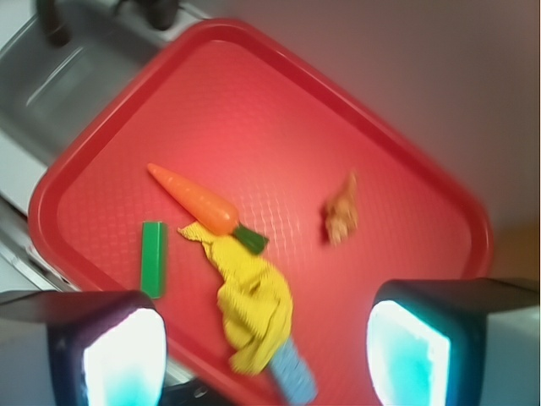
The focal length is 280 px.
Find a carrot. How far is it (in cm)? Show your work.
Pixel: (196, 200)
Opposite edges: (152, 176), (265, 244)
Span in pixels = sqrt((265 - 152)**2 + (244 - 176)**2) = 132 px
Physical span ~ 12.5 cm
Distance from the camera = focal length * physical span / span in pixels = 280 * 12.5 / 132 = 26.5 cm
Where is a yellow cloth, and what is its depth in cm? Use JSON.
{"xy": [250, 303], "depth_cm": 23.8}
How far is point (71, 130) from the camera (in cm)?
26.5
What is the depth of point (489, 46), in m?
0.230
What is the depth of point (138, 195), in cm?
26.2
